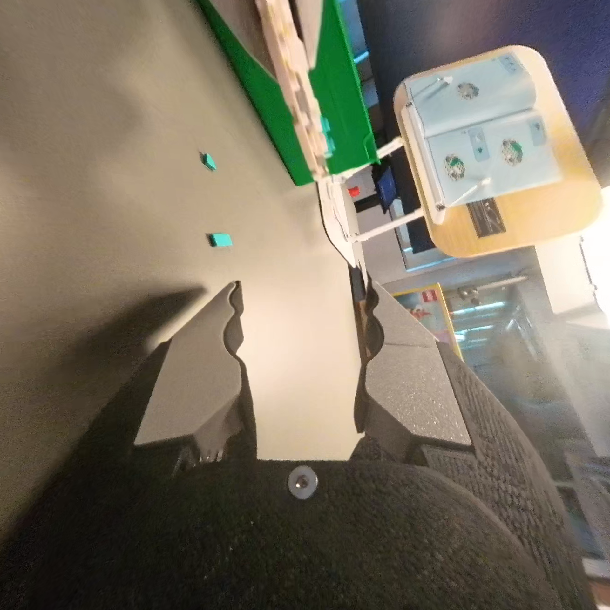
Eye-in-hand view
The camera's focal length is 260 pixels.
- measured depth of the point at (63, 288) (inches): 3.4
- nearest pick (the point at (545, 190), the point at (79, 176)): point at (79, 176)
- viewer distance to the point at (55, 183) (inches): 3.6
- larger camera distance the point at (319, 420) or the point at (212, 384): point at (319, 420)
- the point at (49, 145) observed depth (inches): 3.7
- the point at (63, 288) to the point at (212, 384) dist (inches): 2.5
